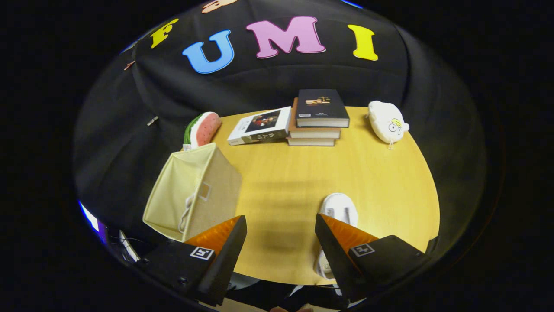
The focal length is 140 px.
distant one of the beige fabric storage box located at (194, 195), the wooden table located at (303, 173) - The wooden table
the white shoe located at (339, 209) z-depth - 27.9cm
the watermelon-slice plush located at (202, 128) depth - 57.1cm
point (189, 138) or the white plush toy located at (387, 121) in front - The white plush toy located at (387, 121)
